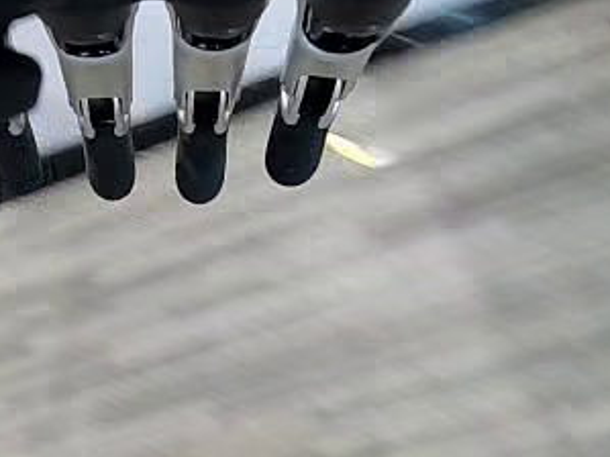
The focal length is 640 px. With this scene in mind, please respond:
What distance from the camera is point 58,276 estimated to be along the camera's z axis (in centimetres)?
82.1

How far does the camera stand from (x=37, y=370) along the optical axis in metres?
0.753

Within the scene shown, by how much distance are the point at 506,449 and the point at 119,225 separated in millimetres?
527

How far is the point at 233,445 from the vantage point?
0.681m

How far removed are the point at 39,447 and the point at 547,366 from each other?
557mm

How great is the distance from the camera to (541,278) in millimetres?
752

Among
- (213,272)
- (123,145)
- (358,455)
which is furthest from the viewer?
(213,272)

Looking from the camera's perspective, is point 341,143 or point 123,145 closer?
point 123,145

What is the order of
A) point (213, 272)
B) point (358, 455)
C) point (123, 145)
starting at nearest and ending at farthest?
1. point (123, 145)
2. point (358, 455)
3. point (213, 272)

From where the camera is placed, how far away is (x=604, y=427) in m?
0.664

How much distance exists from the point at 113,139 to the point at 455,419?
23.36 inches

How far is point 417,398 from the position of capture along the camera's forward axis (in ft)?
2.265

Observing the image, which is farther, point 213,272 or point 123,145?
point 213,272

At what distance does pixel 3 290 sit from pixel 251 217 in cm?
35.2

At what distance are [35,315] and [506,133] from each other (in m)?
0.610

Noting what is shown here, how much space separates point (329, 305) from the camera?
75.9 centimetres

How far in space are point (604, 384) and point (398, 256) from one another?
9.22 inches

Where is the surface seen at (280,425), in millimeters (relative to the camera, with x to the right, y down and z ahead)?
(-23, 211, 689)

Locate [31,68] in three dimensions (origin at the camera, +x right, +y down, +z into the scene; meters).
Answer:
(-0.032, -0.019, 0.075)

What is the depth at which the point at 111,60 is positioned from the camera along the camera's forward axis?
0.137 metres

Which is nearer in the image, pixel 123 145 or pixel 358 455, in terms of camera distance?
pixel 123 145

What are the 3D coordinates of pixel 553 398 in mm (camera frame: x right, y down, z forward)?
(236, 168, 682)

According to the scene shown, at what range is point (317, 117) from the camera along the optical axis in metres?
0.175
